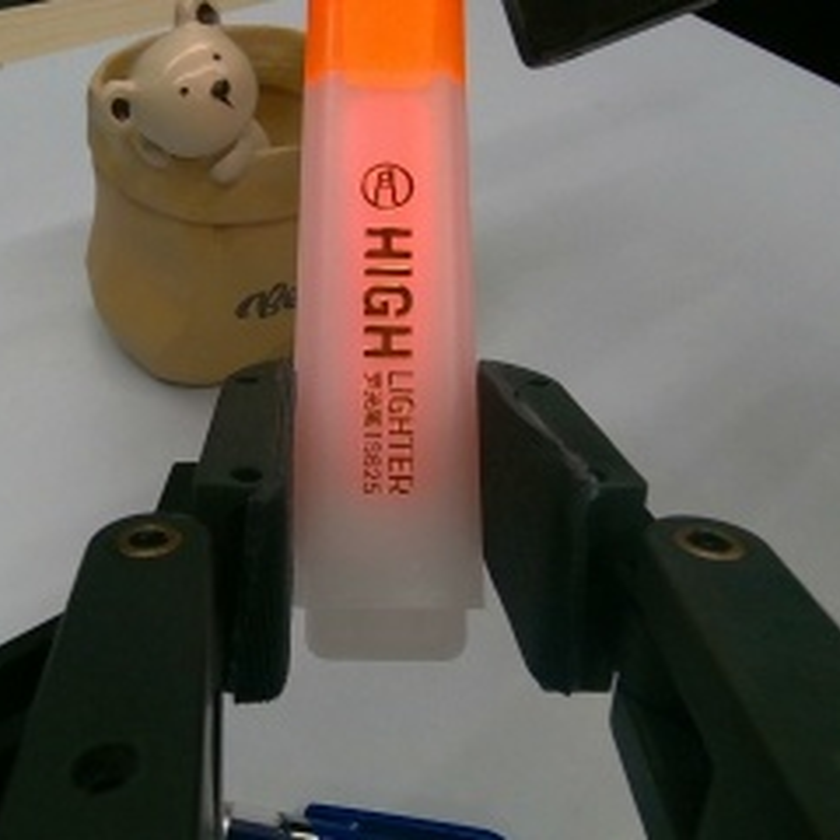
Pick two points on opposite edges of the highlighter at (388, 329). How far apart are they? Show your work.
Physical size ≈ 2.1 cm
Endpoints: (299, 329), (470, 329)
Size in the image = 470 − 299 = 171 px
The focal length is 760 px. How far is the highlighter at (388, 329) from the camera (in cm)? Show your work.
Distance = focal length × physical size / size in the image = 760 × 2.1 / 171 = 9.3 cm
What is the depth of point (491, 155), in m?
0.337
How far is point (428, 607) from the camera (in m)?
0.092
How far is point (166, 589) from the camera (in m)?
0.066
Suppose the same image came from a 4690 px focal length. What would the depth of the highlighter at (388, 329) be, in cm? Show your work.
Distance = focal length × physical size / size in the image = 4690 × 2.1 / 171 = 57.6 cm
